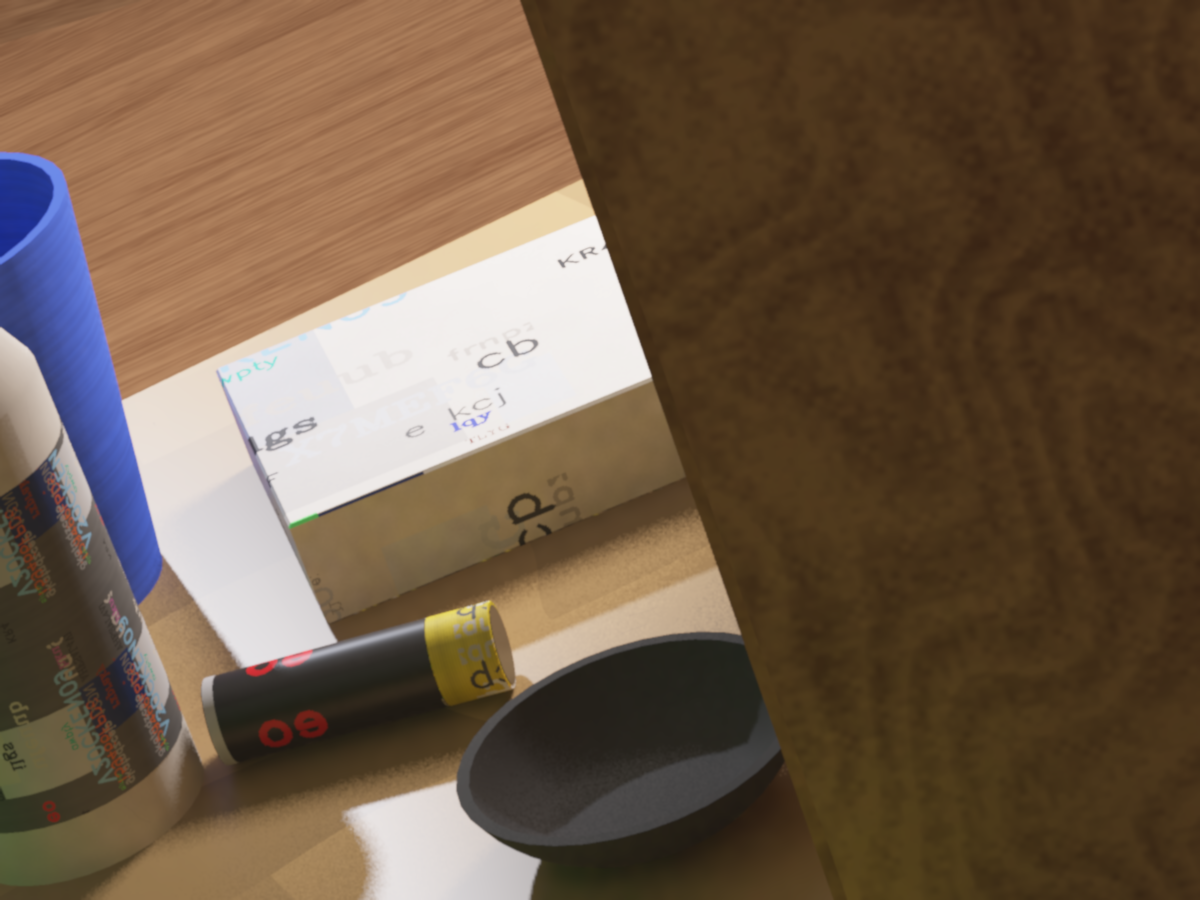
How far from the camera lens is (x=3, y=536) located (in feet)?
3.53

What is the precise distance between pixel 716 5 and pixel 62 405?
402 millimetres

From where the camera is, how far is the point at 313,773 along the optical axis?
1.12 meters

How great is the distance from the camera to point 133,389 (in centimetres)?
332.5

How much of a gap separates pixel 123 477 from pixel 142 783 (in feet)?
0.40

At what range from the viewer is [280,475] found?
1190 millimetres

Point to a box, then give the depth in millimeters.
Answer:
[454,421], 1187 millimeters

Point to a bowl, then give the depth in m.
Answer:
[624, 753], 1.078 m

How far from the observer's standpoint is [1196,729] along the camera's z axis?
0.88m

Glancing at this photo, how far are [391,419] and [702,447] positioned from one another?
0.35 meters

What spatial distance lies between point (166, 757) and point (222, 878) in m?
0.04

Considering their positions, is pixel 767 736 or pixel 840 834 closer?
pixel 840 834

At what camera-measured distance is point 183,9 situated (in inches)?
154.04

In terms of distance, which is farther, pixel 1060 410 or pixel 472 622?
pixel 472 622

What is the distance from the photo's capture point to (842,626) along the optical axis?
87.3cm

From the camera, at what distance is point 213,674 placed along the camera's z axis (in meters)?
1.18

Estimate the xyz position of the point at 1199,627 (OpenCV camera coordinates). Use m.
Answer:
(0.107, 0.032, 0.871)

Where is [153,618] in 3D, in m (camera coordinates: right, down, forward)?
(-0.111, 0.042, 1.211)
